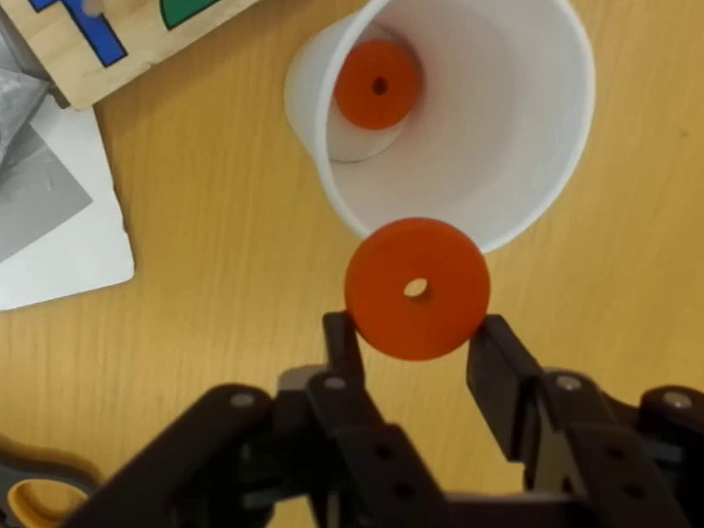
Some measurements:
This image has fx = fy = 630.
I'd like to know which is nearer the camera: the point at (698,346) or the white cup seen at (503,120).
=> Pretty sure it's the white cup seen at (503,120).
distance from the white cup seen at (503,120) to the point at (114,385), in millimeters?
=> Estimated: 211 mm.
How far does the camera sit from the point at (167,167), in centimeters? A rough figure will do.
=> I'd estimate 27 cm.
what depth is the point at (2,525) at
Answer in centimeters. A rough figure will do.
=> It's roughly 28 cm from the lens.
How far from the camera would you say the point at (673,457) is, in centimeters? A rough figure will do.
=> 12 cm, roughly.
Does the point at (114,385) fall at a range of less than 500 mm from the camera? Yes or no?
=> Yes.
